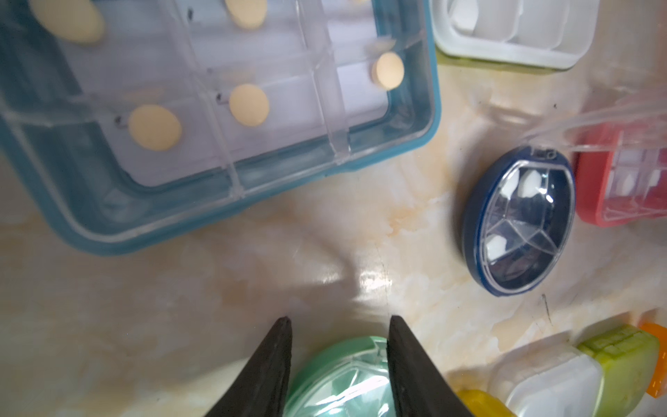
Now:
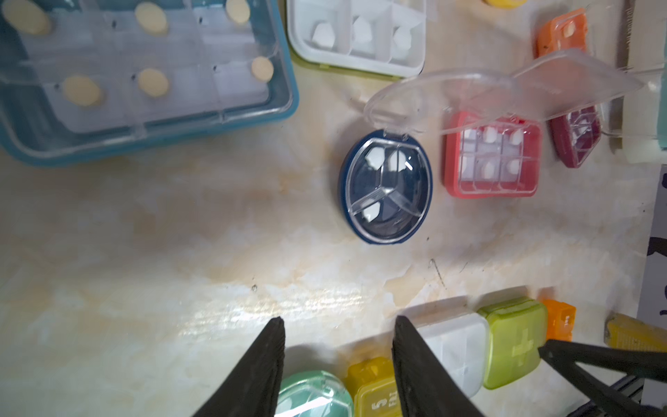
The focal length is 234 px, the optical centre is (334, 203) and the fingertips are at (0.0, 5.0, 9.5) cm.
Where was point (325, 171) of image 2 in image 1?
[443, 202]
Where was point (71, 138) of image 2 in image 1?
[144, 206]
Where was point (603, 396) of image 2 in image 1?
out of view
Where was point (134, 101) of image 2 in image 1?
[223, 134]
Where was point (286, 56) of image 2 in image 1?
[432, 54]
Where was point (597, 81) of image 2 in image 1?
out of view
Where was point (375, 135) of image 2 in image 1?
[520, 155]
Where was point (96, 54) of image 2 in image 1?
[171, 69]
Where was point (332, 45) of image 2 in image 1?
[474, 27]
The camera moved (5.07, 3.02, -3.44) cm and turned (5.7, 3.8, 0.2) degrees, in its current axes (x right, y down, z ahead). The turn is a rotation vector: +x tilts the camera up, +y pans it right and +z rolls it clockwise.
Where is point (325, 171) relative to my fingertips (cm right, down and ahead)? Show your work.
In image 1: (443, 202)
Lens distortion: small
Without the rotation = (443, 202) rotated by (-5.7, -3.8, -0.2) degrees = (425, 225)
Disparity in x = 425 - 325 = 100 px
Pixels from centre = 425 - 334 = 91 px
Depth = (focal length × move right - pixels from centre × move ahead) / disparity = (234 × 5.07 - 91 × (-3.44)) / 100 = (1186.38 - (-313.04)) / 100 = 1499.42 / 100 = 15.0 cm
Right of the camera ≈ -0.6 cm
Down from the camera ≈ -1.9 cm
From the fingertips = (right, down, depth) - fingertips = (-0.6, -1.9, 15.0) - (0.0, 5.0, 9.5) = (-0.6, -6.9, 5.5) cm
Between the fingers? no
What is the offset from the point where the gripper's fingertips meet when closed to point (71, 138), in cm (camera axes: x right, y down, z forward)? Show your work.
In image 1: (144, 206)
Lens distortion: small
Without the rotation = (144, 206) rotated by (-5.7, -3.8, -0.2) degrees = (115, 231)
Disparity in y = 231 - 138 = 93 px
Pixels from centre = 231 - 203 = 28 px
Depth = (focal length × move down - pixels from centre × move ahead) / disparity = (234 × 3.02 - 28 × (-3.44)) / 93 = (706.68 - (-96.32)) / 93 = 803 / 93 = 8.6 cm
Right of the camera ≈ -9.8 cm
Down from the camera ≈ -2.2 cm
From the fingertips = (right, down, depth) - fingertips = (-9.8, -2.2, 8.6) - (0.0, 5.0, 9.5) = (-9.8, -7.2, -0.9) cm
Between the fingers? no
